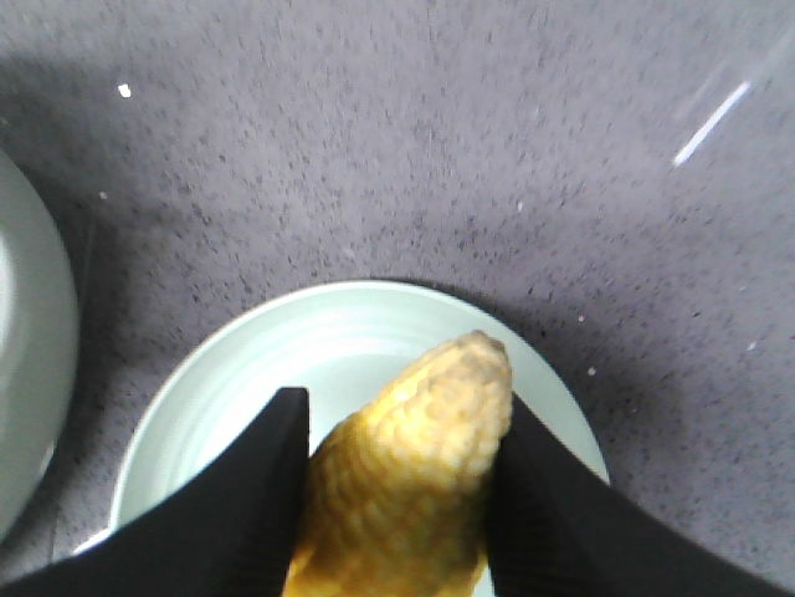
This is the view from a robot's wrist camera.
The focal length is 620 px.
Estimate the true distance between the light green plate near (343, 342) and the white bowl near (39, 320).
118 mm.
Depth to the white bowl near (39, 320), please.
236 mm.
